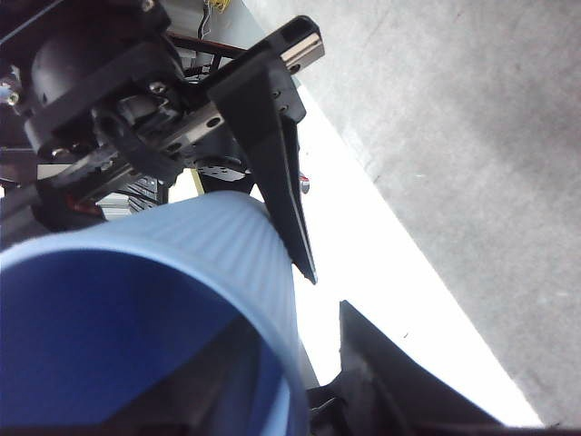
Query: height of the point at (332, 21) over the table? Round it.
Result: Its height is 0in.
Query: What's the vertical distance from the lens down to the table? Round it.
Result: It's 10in up.
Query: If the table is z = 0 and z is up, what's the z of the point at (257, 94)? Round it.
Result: It's 8in up.
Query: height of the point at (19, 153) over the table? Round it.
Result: It's 11in up.
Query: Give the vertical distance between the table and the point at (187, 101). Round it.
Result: Its height is 8in.
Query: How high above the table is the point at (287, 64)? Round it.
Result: It's 7in up.
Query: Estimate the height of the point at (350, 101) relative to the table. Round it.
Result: It's 0in up.
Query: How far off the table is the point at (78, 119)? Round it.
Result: It's 10in up.
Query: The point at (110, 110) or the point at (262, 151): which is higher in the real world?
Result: It's the point at (110, 110).
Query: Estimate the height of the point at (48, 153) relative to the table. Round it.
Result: Its height is 10in.
